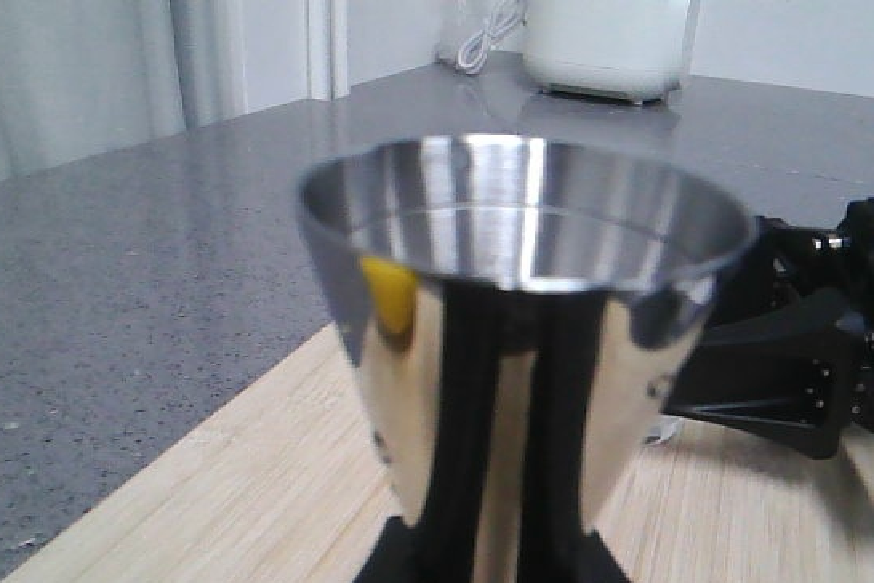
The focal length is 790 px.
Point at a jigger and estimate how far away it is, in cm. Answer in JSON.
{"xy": [521, 287], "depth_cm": 6.2}
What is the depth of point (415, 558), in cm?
9.3
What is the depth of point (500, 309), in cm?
6.3
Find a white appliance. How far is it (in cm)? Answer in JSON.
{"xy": [613, 48], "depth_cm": 94.1}
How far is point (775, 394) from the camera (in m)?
0.261
